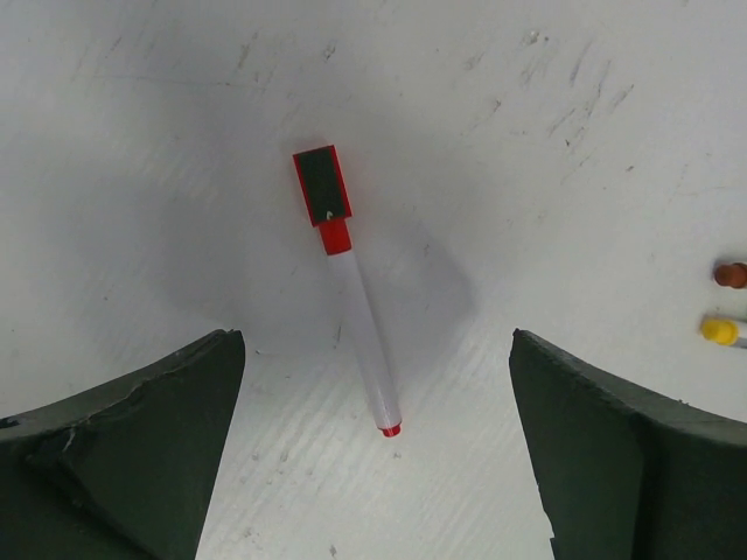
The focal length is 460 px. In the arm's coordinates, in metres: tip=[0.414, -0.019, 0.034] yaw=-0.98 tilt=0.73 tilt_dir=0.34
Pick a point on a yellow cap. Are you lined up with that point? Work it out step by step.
Yellow cap: at (721, 331)
Going straight down, the gripper lands at: (366, 328)
Error right in the picture ≈ 0.145 m
Error up in the picture ≈ -0.008 m
Picture right, in the arm's axes = (cos(yaw), sin(yaw)) = (cos(-0.98), sin(-0.98)) = (0.557, -0.830)
Picture up, in the arm's axes = (-sin(yaw), cos(yaw)) = (0.830, 0.557)
Move = error right × picture right + error up × picture up = 0.145 × (0.557, -0.830) + (-0.008) × (0.830, 0.557) = (0.074, -0.125) m
New position = tip + move = (0.414, -0.019) + (0.074, -0.125) = (0.488, -0.144) m
Distance to move = √(0.074² + (-0.125)²) = 0.145 m
Lined up (within 0.02 m)? 0.145 ≥ 0.02, so no
